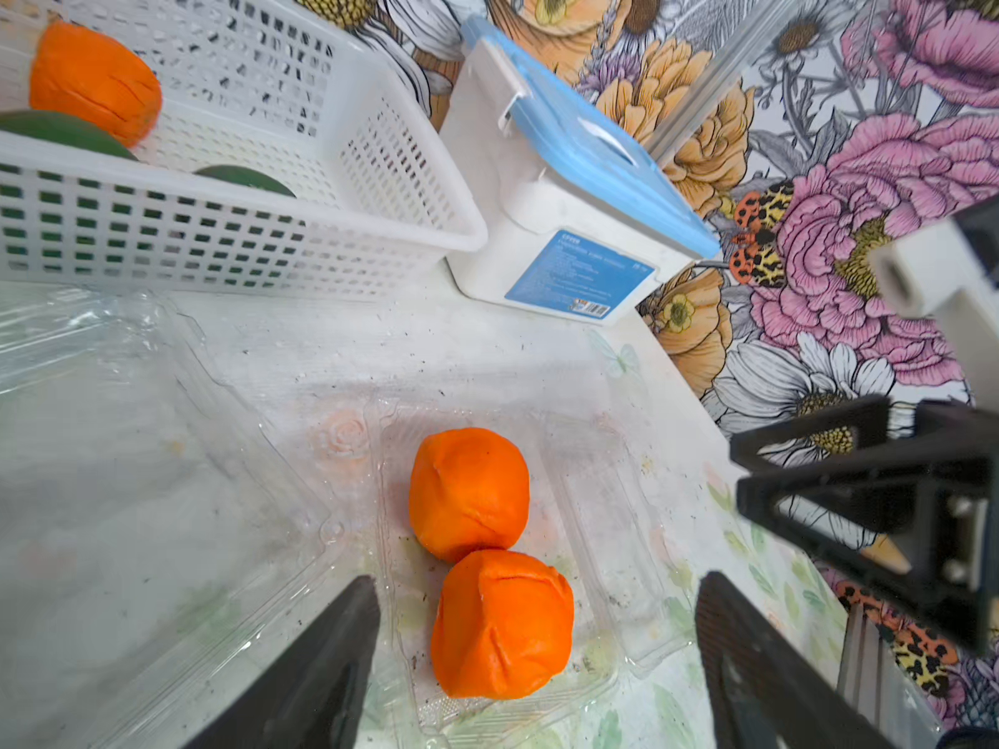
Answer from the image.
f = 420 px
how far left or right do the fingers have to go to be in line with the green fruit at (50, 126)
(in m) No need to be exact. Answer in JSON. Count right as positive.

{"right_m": -0.23}

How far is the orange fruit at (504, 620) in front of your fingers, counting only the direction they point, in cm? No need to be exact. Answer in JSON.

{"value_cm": 7}

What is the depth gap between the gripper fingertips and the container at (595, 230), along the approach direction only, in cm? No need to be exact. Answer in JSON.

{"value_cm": 37}

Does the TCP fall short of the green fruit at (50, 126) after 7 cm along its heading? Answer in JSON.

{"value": true}

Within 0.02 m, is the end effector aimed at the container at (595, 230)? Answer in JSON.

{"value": false}

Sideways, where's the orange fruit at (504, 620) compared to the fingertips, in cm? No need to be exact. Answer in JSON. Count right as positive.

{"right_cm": -2}

